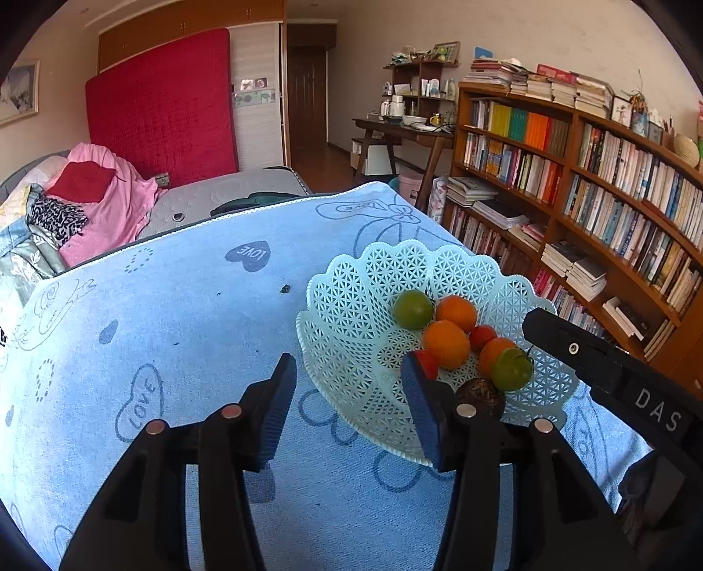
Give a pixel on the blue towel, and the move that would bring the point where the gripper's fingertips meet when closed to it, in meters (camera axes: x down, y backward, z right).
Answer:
[184,307], offset (-0.015, -0.134, -0.184)

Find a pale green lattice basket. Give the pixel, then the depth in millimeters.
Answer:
(351, 316), 230 millimeters

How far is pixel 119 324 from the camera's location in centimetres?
23.5

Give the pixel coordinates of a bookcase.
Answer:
(593, 197)

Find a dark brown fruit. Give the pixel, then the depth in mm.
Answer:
[481, 397], 155 mm

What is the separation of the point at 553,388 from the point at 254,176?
205.5 centimetres

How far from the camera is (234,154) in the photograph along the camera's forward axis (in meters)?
2.46

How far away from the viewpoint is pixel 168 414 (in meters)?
0.17

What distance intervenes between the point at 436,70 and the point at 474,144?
861 millimetres

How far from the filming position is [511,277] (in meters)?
0.23

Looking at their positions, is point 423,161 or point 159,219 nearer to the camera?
point 159,219

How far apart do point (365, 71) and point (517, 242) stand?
3.06 metres

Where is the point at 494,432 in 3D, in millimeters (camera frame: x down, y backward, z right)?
(41, -62, 42)

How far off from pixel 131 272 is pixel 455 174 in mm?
1776

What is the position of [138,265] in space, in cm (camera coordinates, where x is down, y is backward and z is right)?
(-3.8, -33.0, -33.0)

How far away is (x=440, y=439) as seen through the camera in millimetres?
66

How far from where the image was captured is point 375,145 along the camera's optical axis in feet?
8.12

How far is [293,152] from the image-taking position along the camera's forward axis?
402.2 centimetres

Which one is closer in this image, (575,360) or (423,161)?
(575,360)

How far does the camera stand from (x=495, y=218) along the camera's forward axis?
53.60 inches

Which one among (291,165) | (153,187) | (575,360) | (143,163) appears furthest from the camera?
(291,165)
